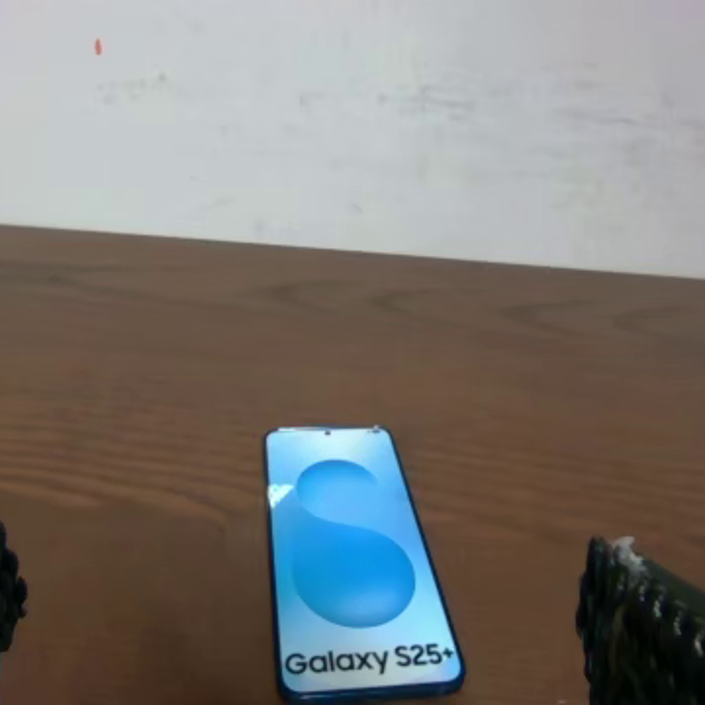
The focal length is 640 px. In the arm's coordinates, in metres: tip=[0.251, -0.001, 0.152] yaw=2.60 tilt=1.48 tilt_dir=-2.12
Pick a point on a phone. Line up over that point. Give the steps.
Phone: pixel (367, 645)
Going straight down, the gripper lands: below the picture
Gap right in the picture ≈ 0.035 m
Gap up in the picture ≈ 0.092 m
Picture right, in the arm's axes = (cos(yaw), sin(yaw)) = (cos(2.60), sin(2.60)) = (-0.857, 0.516)
Picture up, in the arm's axes = (-sin(yaw), cos(yaw)) = (-0.516, -0.857)
Move = gap right × picture right + gap up × picture up = 0.035 × (-0.857, 0.516) + 0.092 × (-0.516, -0.857) = (-0.077, -0.061) m
Target = tip + move = (0.251, -0.001) + (-0.077, -0.061) = (0.174, -0.062) m
Distance to move = √((-0.077)² + (-0.061)²) = 0.098 m
Already lined up (within 0.02 m)? 0.098 ≥ 0.02, so no
